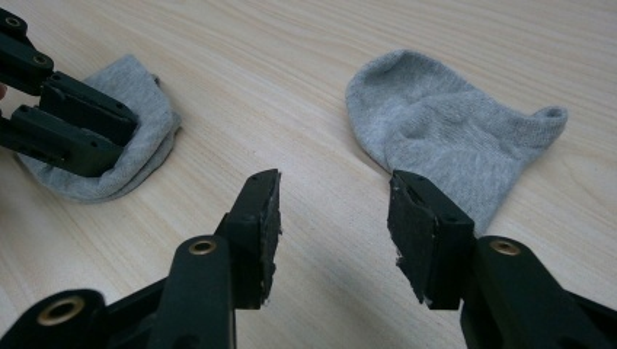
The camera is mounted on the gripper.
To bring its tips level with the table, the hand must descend 1.4 inches.
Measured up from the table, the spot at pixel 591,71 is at 0.0 inches.
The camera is 5.3 inches above the table.
